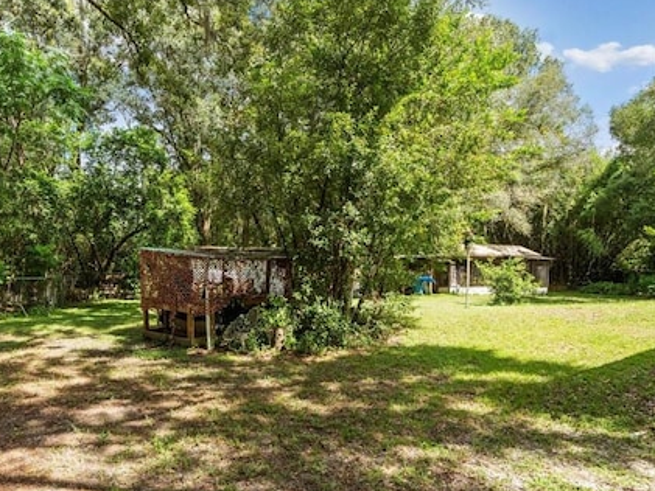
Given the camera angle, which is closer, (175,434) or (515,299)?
(175,434)

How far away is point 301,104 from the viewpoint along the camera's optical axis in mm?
9276

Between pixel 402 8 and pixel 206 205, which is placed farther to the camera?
pixel 206 205

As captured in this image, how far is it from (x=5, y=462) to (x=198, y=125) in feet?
43.5

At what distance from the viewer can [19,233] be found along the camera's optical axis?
12.6 m

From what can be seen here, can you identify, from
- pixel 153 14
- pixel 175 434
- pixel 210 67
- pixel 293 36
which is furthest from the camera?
pixel 210 67

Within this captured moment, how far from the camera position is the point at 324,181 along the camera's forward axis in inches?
346

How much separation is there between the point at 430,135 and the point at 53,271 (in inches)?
451

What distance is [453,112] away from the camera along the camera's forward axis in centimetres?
1172

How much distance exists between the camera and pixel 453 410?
17.4 feet

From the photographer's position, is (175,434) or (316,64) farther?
(316,64)

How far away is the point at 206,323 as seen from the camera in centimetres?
851

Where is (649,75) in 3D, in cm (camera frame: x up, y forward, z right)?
(750, 2297, 1430)

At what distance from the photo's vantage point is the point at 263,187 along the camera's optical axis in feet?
31.0

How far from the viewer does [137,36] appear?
8.34 metres

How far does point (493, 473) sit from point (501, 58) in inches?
475

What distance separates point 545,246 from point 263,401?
2748cm

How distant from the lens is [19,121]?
12782 millimetres

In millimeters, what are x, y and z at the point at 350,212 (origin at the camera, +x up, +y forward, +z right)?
(558, 8424, 381)

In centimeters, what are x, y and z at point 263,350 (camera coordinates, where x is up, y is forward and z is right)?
(-186, 821, -114)

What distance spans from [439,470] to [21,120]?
1401 cm

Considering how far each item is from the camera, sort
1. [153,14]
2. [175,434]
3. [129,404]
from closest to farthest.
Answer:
[175,434]
[129,404]
[153,14]

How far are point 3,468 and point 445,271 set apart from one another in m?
23.2
